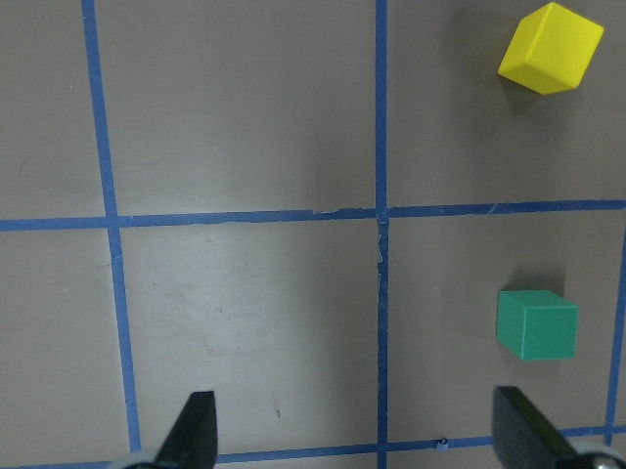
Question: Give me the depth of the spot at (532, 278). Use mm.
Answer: Roughly 438 millimeters.

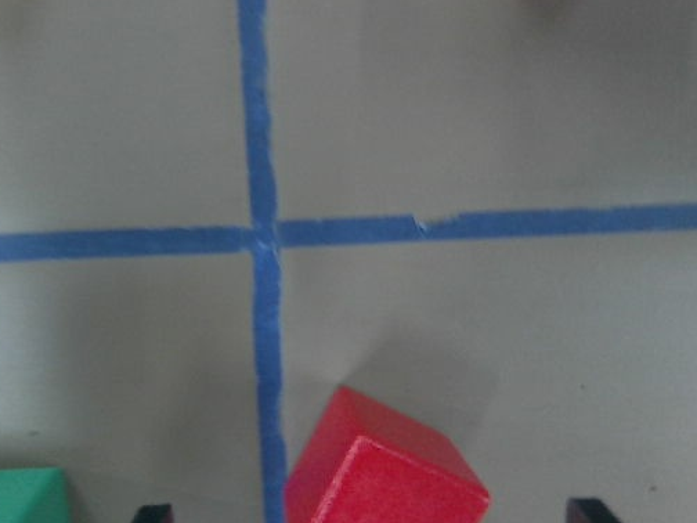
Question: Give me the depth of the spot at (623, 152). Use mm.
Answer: Roughly 241 millimeters.

